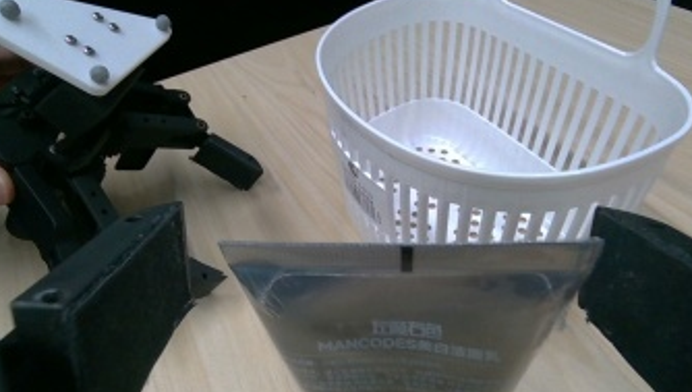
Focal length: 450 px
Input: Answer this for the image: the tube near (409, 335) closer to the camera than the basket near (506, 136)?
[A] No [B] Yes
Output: B
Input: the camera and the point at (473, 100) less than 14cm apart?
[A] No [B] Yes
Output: A
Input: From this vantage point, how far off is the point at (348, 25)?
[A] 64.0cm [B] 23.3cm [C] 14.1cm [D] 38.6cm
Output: B
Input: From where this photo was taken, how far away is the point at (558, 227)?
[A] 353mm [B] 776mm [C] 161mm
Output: C
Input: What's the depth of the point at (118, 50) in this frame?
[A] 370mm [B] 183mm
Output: B
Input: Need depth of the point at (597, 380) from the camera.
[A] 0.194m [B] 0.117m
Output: A
